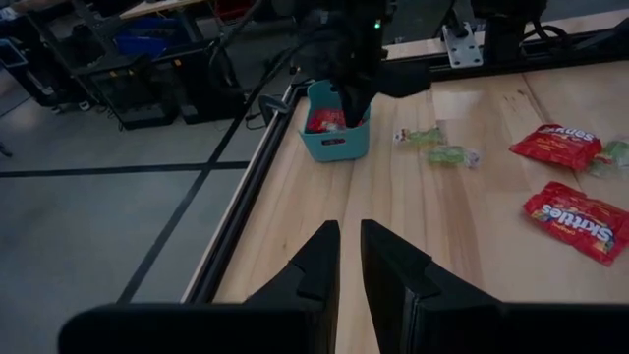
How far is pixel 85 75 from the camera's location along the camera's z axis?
2459 mm

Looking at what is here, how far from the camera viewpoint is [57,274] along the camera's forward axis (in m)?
1.619

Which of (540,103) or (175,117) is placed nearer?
(540,103)

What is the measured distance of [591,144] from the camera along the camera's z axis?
35.3cm

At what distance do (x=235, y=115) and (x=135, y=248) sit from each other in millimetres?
1195

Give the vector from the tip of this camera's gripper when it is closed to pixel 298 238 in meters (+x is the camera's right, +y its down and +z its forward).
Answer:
(-0.032, 0.051, 0.273)

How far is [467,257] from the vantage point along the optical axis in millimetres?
315

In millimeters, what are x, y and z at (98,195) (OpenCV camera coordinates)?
(-1427, 101, 2066)

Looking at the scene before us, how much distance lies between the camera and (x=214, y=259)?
0.373 metres

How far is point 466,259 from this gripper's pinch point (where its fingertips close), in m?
0.255

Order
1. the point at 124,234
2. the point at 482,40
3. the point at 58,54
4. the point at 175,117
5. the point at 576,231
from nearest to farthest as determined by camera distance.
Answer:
the point at 576,231 → the point at 482,40 → the point at 124,234 → the point at 175,117 → the point at 58,54

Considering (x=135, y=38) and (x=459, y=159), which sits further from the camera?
(x=135, y=38)

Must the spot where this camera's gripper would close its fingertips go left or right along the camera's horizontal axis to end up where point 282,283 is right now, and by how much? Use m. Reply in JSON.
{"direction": "left", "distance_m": 0.017}

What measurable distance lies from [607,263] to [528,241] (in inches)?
2.38

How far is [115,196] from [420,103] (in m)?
2.092

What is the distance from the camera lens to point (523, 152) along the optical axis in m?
0.390

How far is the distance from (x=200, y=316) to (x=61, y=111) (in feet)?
14.379

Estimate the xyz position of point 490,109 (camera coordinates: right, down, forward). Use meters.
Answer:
(0.258, -0.104, 0.468)

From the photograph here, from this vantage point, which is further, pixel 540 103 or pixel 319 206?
pixel 540 103

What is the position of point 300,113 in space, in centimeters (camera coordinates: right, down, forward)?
(-3.0, -12.2, 58.7)

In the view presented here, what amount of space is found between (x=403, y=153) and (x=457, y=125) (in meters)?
0.095

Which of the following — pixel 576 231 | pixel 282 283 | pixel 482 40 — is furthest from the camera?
pixel 482 40

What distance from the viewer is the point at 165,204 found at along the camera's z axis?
1.829 meters

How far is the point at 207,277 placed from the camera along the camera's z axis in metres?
0.354

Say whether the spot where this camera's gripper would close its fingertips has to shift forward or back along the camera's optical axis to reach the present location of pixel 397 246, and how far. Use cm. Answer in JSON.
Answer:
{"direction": "back", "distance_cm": 2.7}

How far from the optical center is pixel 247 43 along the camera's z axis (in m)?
3.409

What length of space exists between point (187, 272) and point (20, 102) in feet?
13.176
